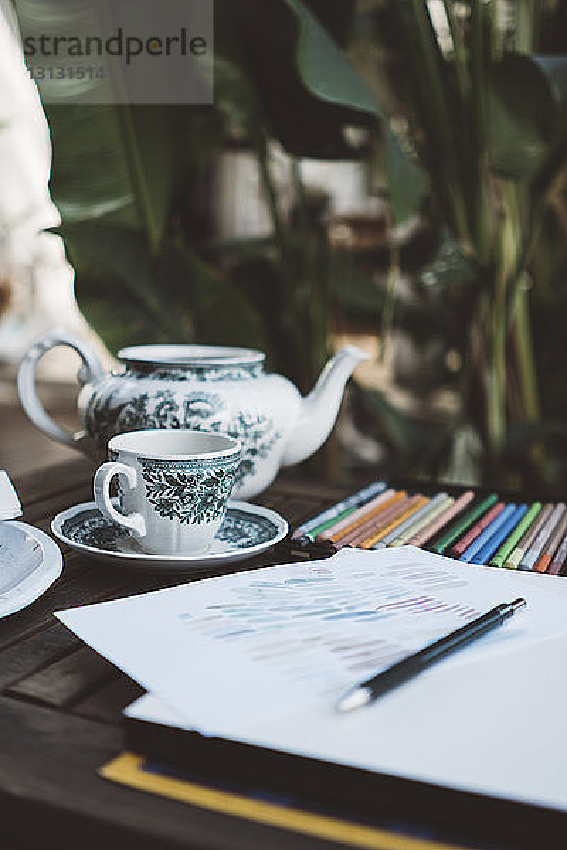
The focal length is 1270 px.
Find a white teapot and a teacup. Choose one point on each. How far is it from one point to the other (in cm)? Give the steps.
White teapot: pixel (196, 400), depth ≈ 85.7 cm
Teacup: pixel (169, 488), depth ≈ 75.8 cm
Difference across the image ≈ 5.5 cm
Depth difference = 85.7 − 75.8 = 9.9 cm
Total distance = √(difference across the image² + depth difference²) = √(5.5² + 9.9²) = 11.3 cm
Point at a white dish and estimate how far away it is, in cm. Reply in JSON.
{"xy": [125, 550], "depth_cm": 78.6}
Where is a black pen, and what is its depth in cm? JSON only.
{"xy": [425, 658], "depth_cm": 62.5}
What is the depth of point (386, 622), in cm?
67.3
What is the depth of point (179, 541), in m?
0.77
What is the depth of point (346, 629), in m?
0.67
